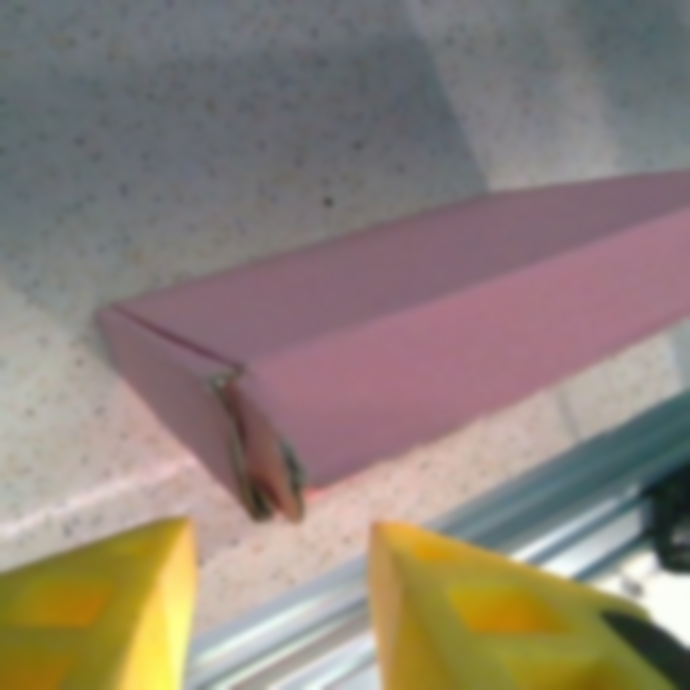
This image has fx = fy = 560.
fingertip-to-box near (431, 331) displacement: 0.03 metres right; 0.03 metres up; 0.03 metres forward
